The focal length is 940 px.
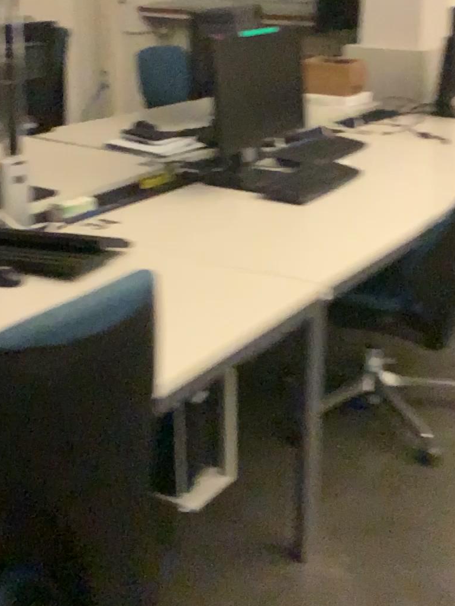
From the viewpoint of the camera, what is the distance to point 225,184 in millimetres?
2942

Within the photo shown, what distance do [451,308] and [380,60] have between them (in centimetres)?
151

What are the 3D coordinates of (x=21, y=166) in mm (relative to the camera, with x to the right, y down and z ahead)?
(-700, -465, 3166)

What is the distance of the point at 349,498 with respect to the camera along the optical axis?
264 centimetres

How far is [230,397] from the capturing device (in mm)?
2507

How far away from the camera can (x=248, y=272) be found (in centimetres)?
221

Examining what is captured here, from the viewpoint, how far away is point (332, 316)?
3.32m

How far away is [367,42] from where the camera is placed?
468 centimetres

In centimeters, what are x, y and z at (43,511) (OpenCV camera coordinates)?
(-26, 30, 137)

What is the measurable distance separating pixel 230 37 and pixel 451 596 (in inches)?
70.6

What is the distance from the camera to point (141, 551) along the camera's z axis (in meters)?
2.40

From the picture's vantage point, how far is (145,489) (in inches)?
97.0

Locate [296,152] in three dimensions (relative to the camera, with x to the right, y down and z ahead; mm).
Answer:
(248, -538, 3321)

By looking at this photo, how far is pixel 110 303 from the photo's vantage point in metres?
1.35
